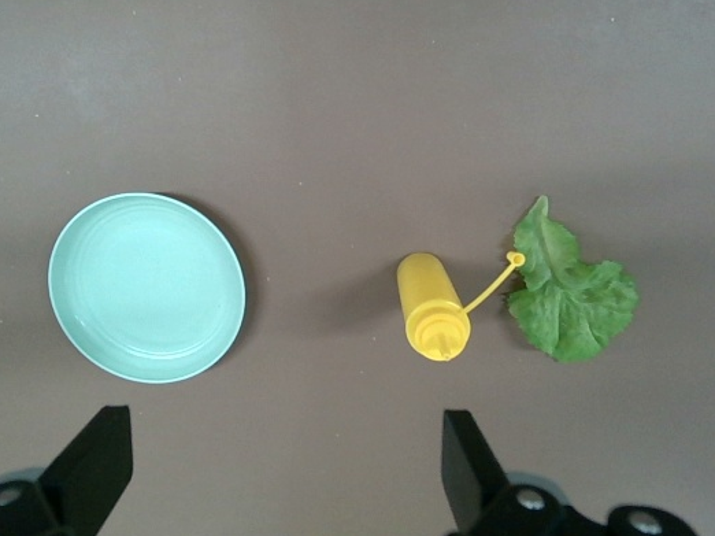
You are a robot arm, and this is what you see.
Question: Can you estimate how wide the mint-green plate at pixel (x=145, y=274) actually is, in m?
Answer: In reality, the mint-green plate at pixel (x=145, y=274) is 0.197 m wide.

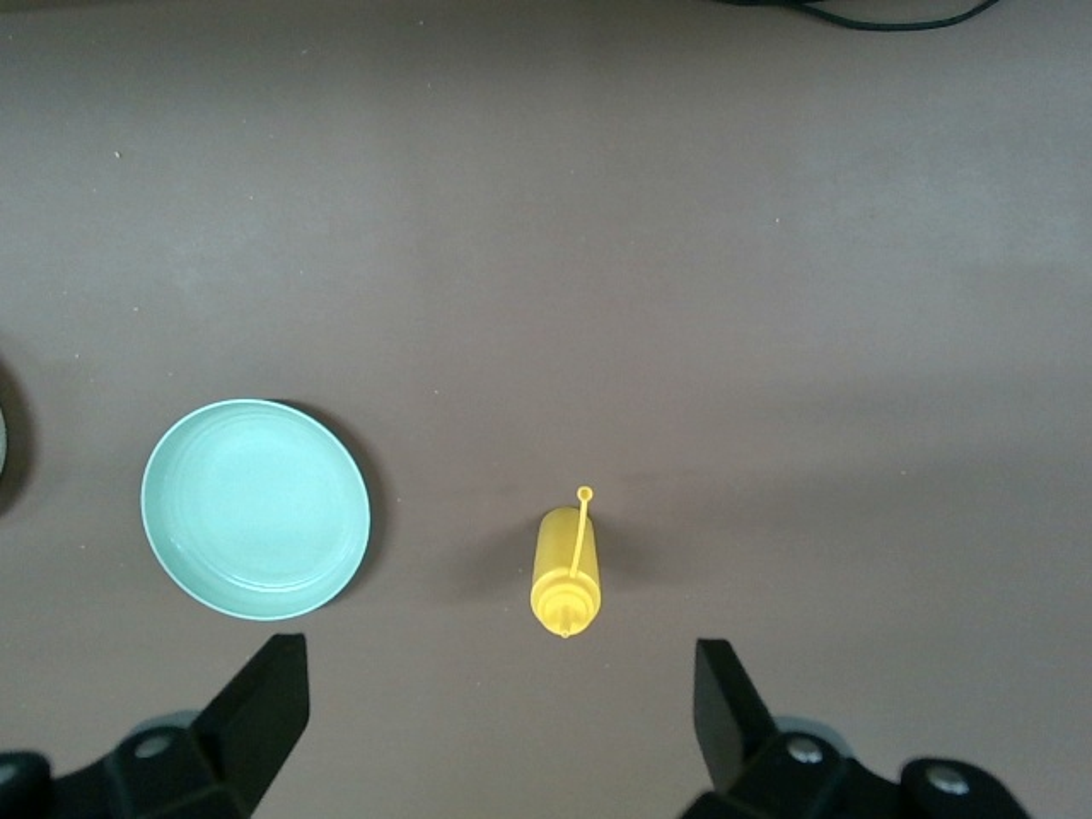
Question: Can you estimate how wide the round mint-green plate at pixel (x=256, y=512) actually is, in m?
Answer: In reality, the round mint-green plate at pixel (x=256, y=512) is 0.197 m wide.

